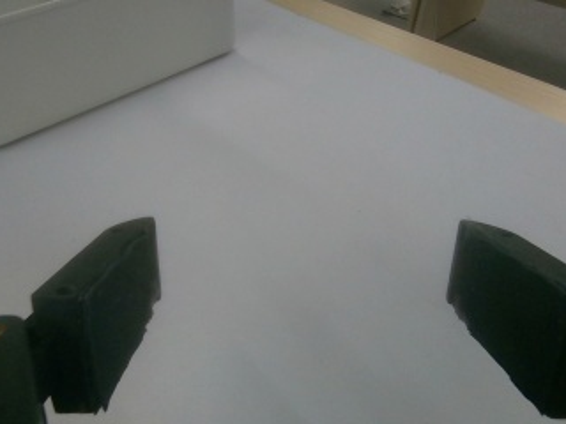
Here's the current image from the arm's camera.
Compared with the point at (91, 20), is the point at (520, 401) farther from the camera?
no
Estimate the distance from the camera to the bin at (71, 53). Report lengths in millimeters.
roughly 299 millimetres
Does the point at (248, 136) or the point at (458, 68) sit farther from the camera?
the point at (458, 68)
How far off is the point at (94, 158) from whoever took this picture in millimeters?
roughly 300 millimetres
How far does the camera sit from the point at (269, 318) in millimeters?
roughly 212 millimetres
